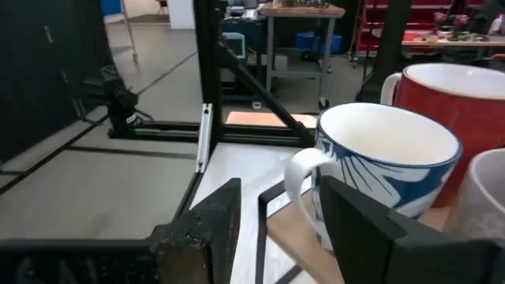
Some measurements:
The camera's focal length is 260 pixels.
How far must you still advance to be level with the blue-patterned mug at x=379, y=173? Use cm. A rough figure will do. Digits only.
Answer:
3
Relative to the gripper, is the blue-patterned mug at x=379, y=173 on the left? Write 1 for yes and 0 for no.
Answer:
0
